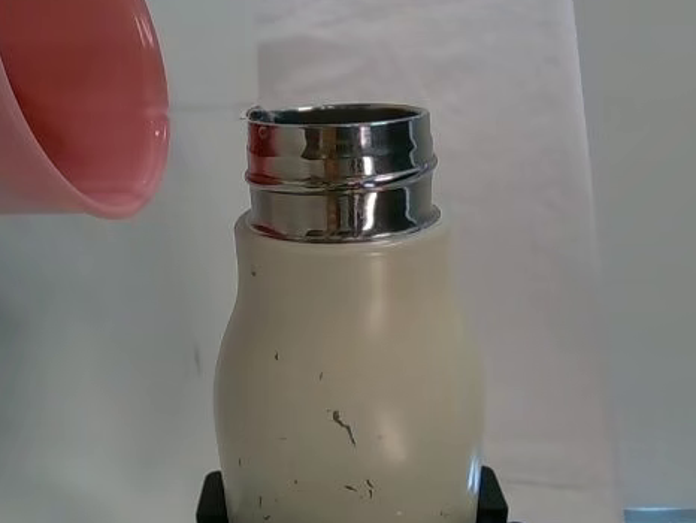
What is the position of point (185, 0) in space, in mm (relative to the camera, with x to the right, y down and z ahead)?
(-109, -175, 401)

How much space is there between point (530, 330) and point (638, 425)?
298 mm

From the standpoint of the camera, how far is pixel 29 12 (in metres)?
0.145

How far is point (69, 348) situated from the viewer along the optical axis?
9.30 inches

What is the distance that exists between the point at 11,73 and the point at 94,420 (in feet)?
0.502

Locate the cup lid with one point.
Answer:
[11,72]

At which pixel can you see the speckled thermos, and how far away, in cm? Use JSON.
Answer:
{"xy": [348, 440], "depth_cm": 12.6}

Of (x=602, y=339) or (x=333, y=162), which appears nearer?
(x=333, y=162)

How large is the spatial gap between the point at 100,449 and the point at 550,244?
44.3 centimetres

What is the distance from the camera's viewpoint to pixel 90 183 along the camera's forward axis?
14.4cm

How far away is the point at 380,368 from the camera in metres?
0.123

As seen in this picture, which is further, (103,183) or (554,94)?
(554,94)

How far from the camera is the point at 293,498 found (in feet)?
0.437

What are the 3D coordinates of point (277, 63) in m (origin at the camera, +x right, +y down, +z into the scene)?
(-0.075, -0.207, 0.628)

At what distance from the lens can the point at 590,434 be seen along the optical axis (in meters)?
0.529

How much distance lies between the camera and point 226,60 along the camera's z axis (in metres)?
0.477

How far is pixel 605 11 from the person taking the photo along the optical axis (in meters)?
0.744

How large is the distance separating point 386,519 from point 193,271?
10.54 inches

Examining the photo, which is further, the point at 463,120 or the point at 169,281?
the point at 463,120
